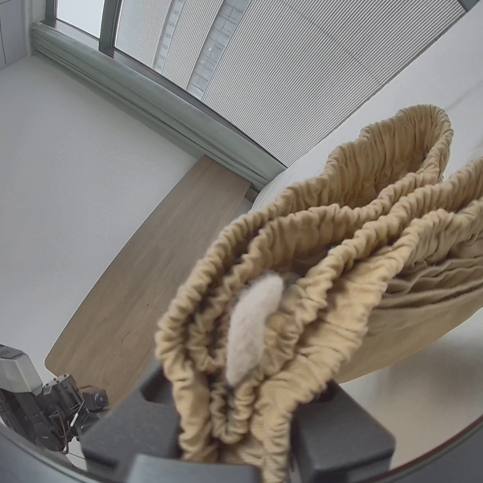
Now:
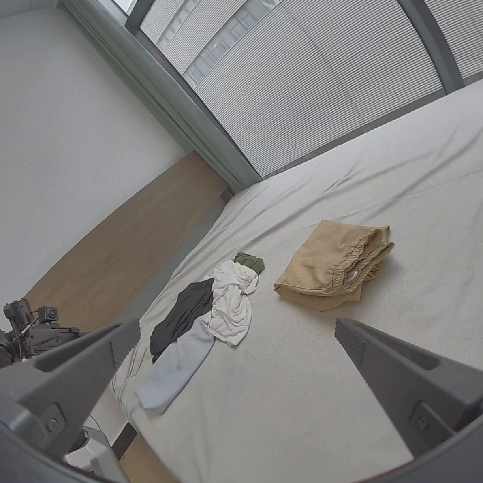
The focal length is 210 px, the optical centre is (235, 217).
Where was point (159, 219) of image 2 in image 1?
[179, 240]
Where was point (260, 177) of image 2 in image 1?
[284, 165]
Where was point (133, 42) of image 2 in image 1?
[112, 63]
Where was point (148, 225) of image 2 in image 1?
[167, 249]
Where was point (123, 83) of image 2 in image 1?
[116, 107]
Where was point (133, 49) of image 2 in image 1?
[116, 71]
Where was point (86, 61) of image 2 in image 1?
[73, 97]
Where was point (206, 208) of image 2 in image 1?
[232, 216]
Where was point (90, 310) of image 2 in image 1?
[120, 355]
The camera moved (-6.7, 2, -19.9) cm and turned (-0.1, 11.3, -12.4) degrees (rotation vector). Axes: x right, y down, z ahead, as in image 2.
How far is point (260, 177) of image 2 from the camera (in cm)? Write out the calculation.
In image 1: (284, 165)
Lens distortion: small
Corrected for the turn = (284, 165) rotated by (0.1, -11.3, 12.4) degrees = (252, 173)
Parallax in x = 252 - 260 = -8 px, too small to triangulate
Depth: about 152.8 cm
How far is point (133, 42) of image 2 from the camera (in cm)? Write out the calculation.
In image 1: (112, 63)
Lens distortion: too large to triangulate
Depth: about 112.5 cm
